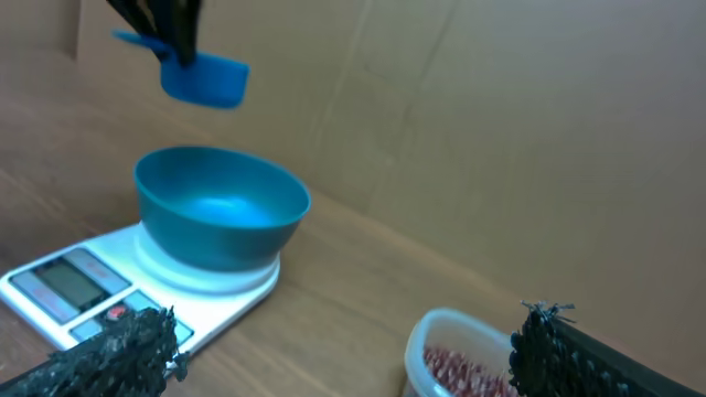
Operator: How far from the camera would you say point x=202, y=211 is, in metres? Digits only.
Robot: 0.401
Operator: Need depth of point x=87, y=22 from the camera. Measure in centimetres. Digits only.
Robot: 81.0
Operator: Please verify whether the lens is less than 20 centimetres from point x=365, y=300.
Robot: no
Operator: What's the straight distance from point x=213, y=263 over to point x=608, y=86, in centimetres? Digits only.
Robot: 55.2
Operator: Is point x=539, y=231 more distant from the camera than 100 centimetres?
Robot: no
